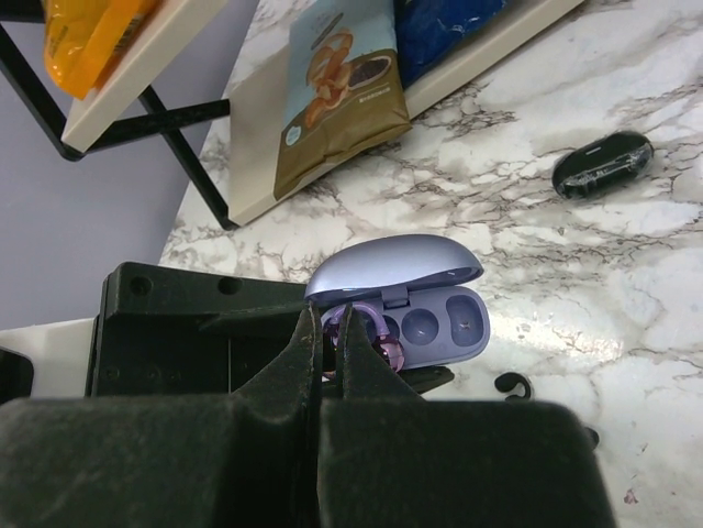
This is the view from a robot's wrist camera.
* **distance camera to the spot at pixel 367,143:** 0.43 meters
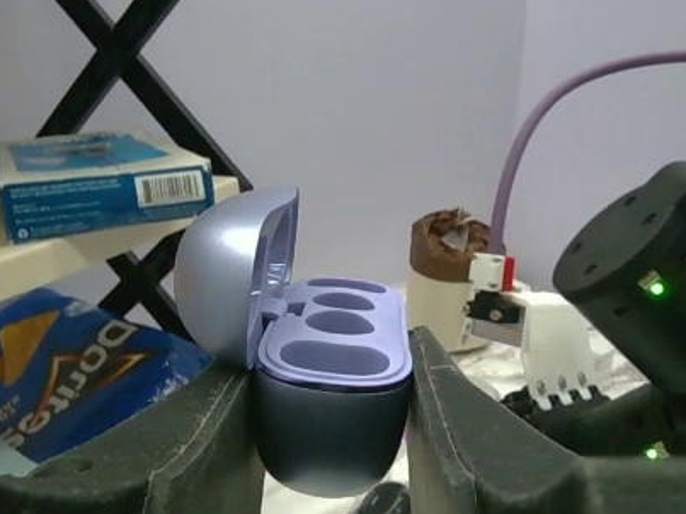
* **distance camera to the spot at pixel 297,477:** 0.11 meters
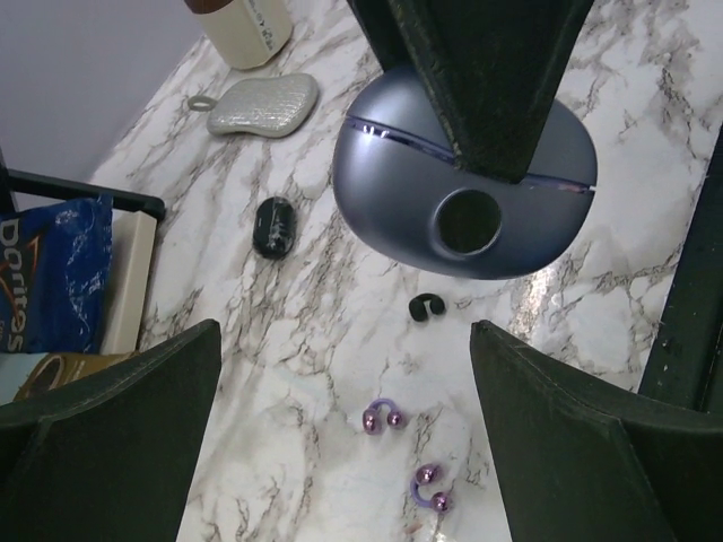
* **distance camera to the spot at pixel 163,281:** 0.47 meters
